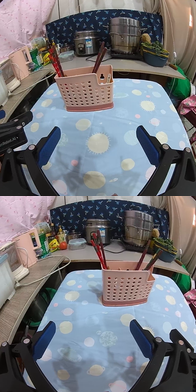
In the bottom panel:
Of the surface at (66, 355) and the pink holder located at (127, 285), the one in front from the camera's view is the surface at (66, 355).
From the lens, the cloth located at (85, 316) is about 30.6 centimetres away.
The 3D distance between the surface at (123, 265) and the pink holder located at (127, 285) comes to 7.2 centimetres.
The actual distance between the cloth located at (85, 316) and the surface at (113, 253) is close to 52.8 centimetres.
Looking through the camera, the surface at (78, 223) is about 84.6 centimetres away.
From where the picture was taken, the surface at (127, 287) is about 27.9 centimetres away.
In the real scene, the surface at (78, 223) and the surface at (127, 225) are separated by 60.3 centimetres, point to point.
The camera is separated from the surface at (127, 225) by 57.9 centimetres.
